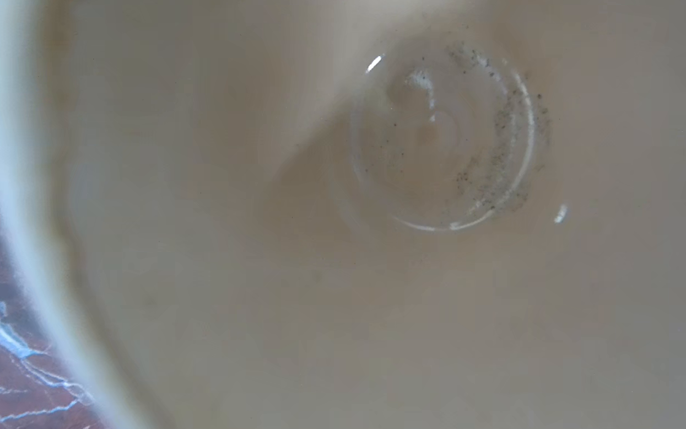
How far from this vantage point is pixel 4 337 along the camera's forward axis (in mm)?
158

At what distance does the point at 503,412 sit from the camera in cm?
5.3

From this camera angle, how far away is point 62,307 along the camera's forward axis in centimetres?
5.2

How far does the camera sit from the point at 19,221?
52 millimetres

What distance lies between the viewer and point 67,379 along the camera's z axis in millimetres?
156

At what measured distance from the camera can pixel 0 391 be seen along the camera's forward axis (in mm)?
162

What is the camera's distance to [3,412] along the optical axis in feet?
0.537
